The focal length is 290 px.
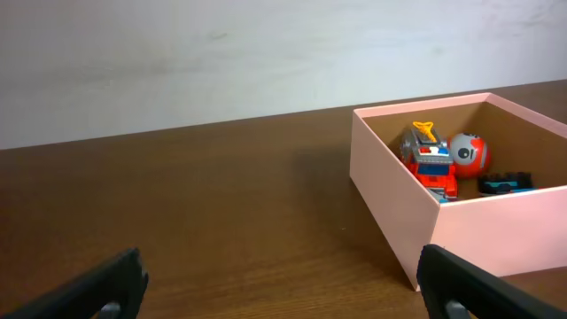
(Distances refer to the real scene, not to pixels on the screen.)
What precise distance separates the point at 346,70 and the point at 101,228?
0.511 metres

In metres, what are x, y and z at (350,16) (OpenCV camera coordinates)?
(0.126, -0.272, 0.542)

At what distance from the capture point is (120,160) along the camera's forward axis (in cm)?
51.1

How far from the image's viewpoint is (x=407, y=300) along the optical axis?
253 millimetres

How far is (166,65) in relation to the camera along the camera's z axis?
548mm

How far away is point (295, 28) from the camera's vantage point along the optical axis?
0.542 meters

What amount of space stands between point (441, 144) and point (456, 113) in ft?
0.251

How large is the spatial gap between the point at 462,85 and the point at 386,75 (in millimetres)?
190

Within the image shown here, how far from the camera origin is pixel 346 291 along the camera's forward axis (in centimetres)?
26.5

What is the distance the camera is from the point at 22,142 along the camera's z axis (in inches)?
23.21

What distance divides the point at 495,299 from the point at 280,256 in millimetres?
259

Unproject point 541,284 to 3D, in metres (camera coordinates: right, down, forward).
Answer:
(0.230, 0.112, 0.255)

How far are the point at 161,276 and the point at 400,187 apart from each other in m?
0.255

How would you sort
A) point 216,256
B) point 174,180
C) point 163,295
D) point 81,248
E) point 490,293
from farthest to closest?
point 174,180
point 81,248
point 216,256
point 163,295
point 490,293

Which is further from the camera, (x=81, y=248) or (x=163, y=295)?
(x=81, y=248)

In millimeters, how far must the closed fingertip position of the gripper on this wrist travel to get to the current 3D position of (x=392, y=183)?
212

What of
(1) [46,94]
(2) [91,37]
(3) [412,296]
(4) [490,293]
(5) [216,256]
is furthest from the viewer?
(1) [46,94]

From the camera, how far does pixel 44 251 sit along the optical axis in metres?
0.340

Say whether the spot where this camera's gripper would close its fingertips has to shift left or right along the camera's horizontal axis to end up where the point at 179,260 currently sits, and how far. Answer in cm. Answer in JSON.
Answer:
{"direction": "left", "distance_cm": 11.3}

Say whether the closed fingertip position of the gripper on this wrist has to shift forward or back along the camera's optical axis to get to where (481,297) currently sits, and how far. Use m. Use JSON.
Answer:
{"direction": "back", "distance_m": 0.029}

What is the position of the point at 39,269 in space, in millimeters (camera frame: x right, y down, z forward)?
(-272, 122, 316)

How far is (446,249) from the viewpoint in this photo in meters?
0.230

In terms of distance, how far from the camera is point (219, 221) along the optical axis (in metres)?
0.360

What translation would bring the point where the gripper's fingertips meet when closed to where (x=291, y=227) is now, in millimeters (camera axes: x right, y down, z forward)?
(9, 46, 246)

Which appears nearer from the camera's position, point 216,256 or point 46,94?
point 216,256

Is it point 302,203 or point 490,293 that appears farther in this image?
point 302,203

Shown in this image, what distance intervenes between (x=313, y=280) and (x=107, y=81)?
0.531m
